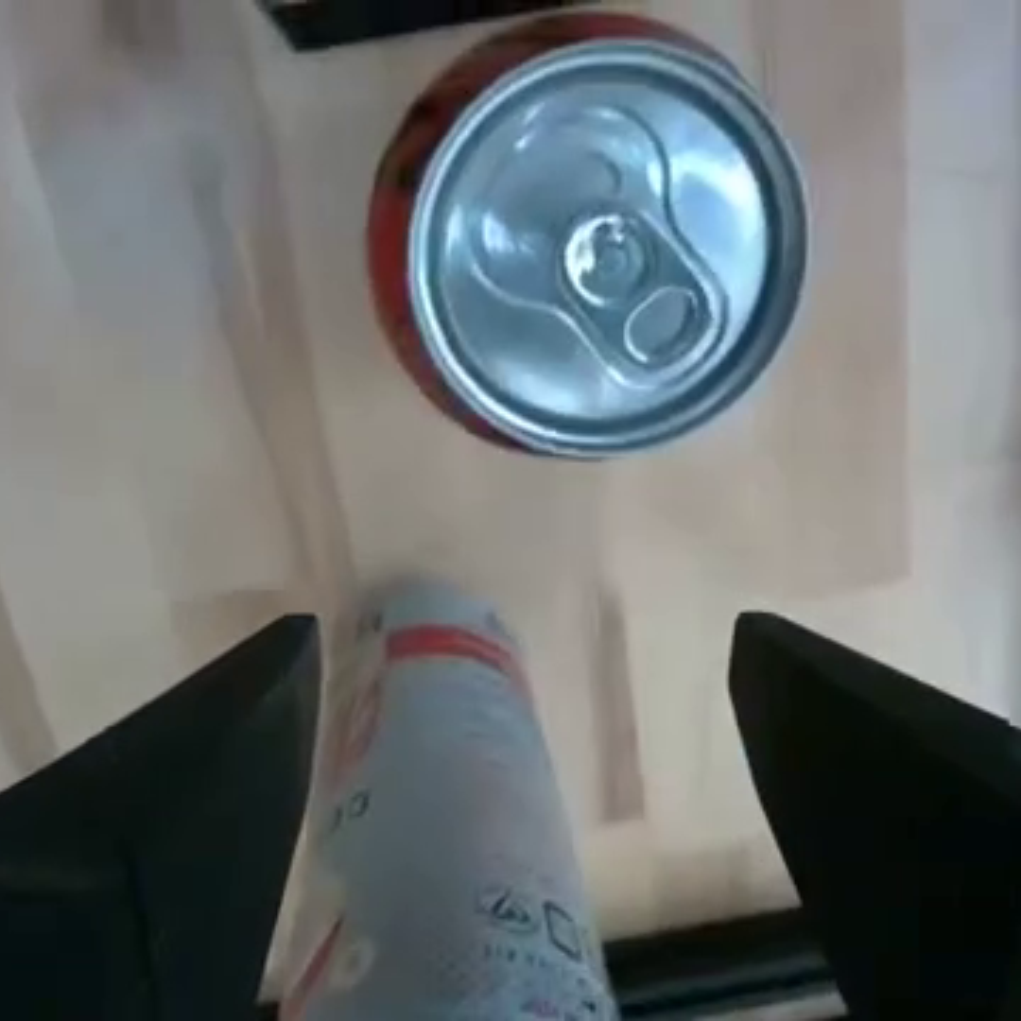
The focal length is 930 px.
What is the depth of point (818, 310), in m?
0.25
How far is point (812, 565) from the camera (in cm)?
27.4
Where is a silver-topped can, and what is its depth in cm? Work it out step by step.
Pixel: (588, 202)
Opposite edges: (370, 235), (806, 235)
Size in the image = 806 − 370 = 436 px
Actual size ≈ 6.1 cm
Depth = focal length × actual size ÷ size in the image = 930 × 6.1 ÷ 436 = 13.0 cm
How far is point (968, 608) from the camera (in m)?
0.28
